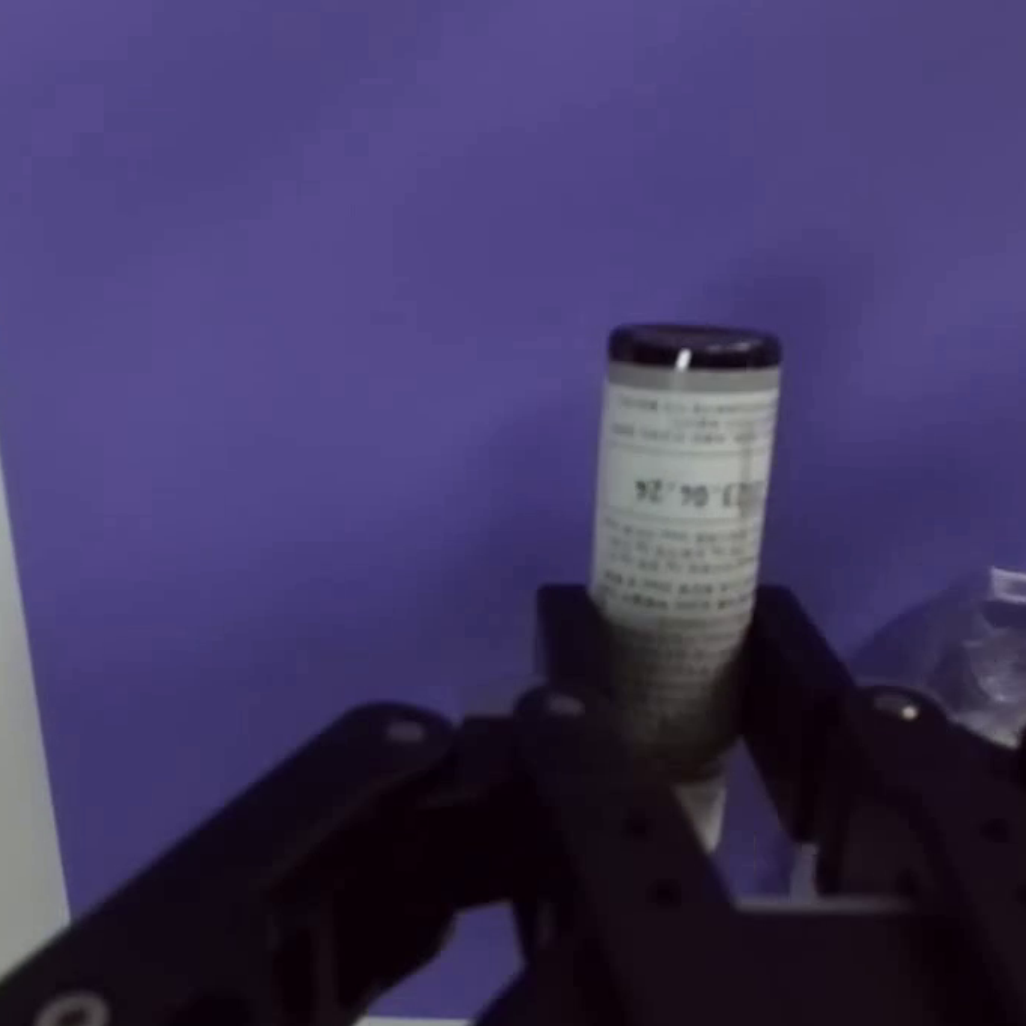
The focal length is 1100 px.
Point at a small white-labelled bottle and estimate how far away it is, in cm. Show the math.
Pixel: (689, 470)
Endpoints: (588, 576), (755, 592)
Span in the image = sqrt((755 - 588)^2 + (592 - 576)^2) = 168 px
Real span ≈ 2.3 cm
Depth = focal length * real span / span in the image = 1100 * 2.3 / 168 = 15.1 cm
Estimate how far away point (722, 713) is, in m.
0.159
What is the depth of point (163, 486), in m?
0.218
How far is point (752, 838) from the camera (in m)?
0.257
